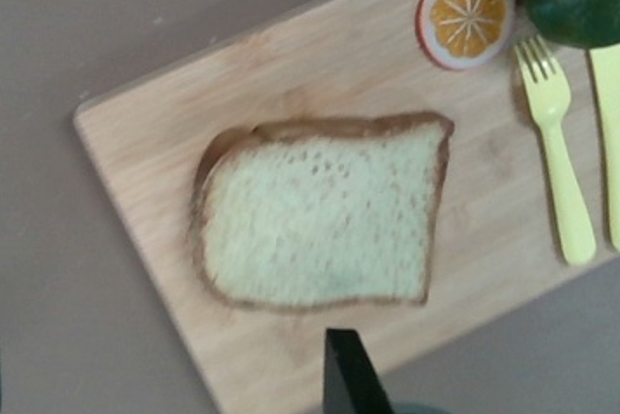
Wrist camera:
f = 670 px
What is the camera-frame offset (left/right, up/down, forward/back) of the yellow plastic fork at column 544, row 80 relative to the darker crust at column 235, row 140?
Right: 17.6 cm, up: 3.2 cm, forward: 2.0 cm
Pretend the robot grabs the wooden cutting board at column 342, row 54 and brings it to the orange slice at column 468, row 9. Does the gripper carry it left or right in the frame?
Right
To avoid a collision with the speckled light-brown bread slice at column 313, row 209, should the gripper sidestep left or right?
Left
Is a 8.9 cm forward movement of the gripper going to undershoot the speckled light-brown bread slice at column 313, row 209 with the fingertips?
Yes
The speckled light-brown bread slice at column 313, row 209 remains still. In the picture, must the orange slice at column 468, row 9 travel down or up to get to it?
Down
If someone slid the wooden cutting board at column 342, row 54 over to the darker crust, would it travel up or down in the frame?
Down
